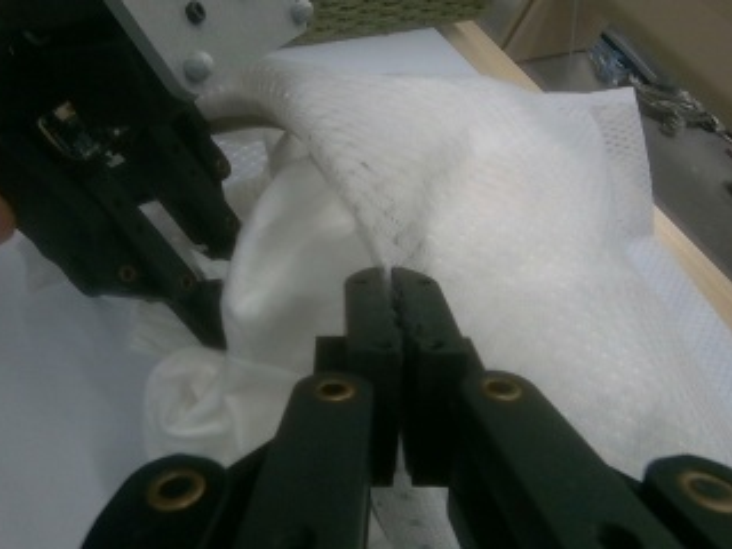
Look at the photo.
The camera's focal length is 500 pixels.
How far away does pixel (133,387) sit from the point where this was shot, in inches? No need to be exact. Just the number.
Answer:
9
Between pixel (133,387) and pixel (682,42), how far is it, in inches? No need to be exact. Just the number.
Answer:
69
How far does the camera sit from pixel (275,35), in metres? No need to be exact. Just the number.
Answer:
0.13
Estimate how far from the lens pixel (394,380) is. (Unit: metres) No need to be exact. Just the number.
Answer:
0.08
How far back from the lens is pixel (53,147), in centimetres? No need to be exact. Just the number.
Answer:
13
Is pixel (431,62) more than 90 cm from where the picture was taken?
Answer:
no
